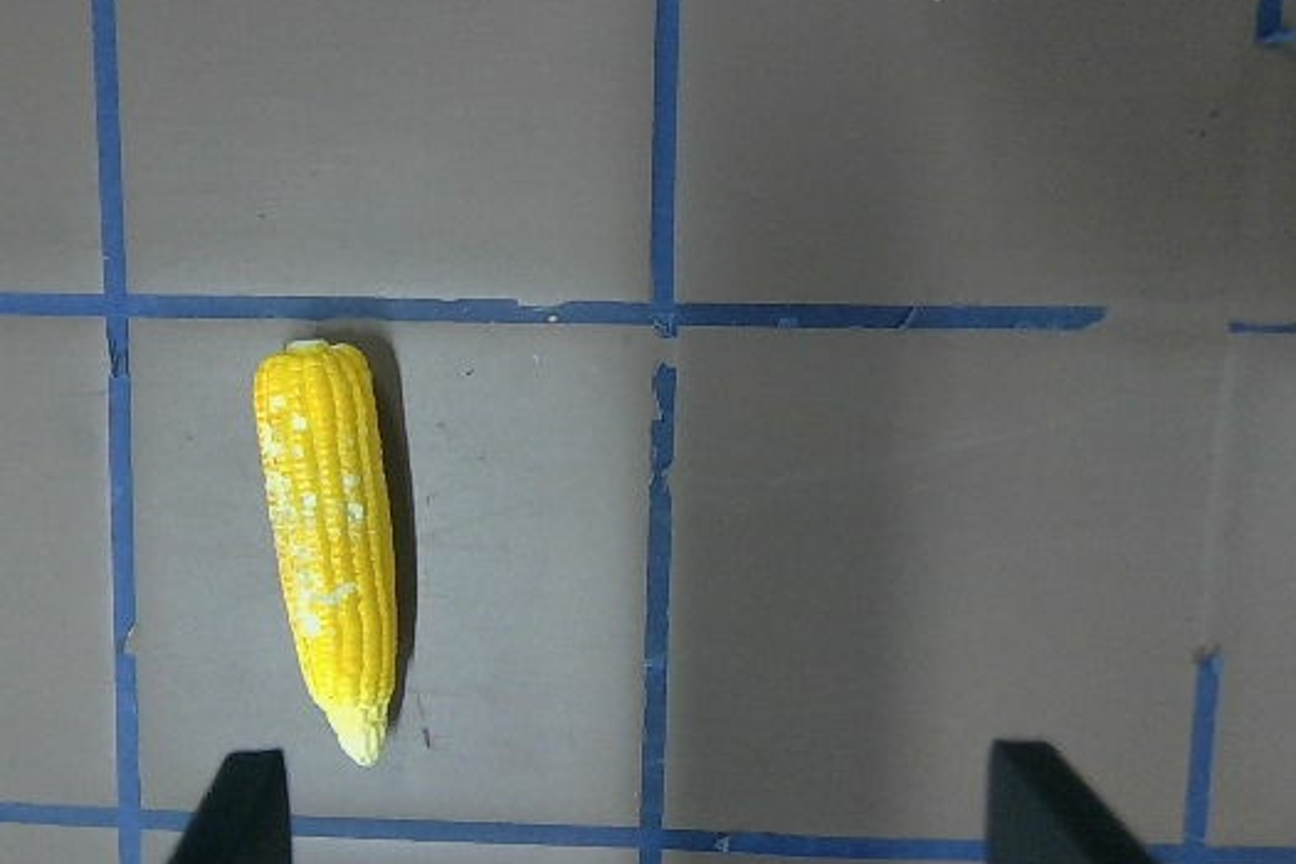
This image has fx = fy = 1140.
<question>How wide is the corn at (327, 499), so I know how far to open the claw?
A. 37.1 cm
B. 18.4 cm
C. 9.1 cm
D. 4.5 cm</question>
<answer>D</answer>
